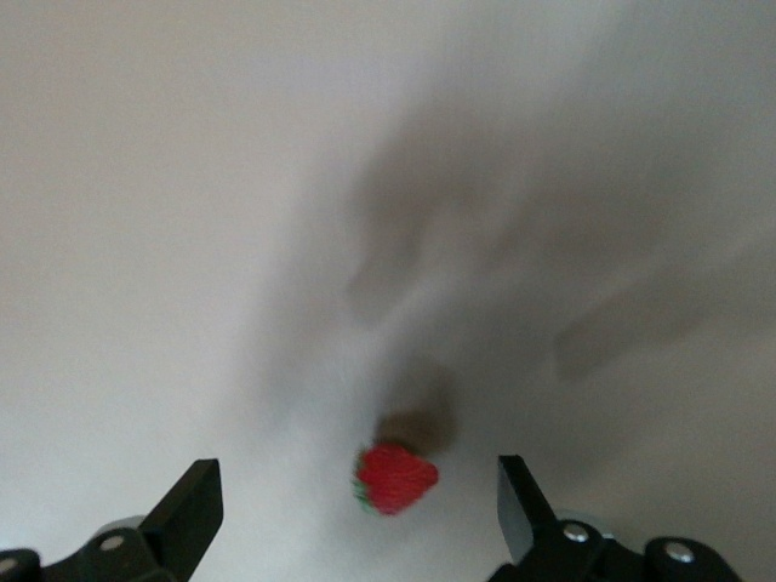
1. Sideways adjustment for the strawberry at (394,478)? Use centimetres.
1.3 cm right, approximately.
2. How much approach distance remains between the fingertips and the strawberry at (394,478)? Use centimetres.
3.4 cm or so.
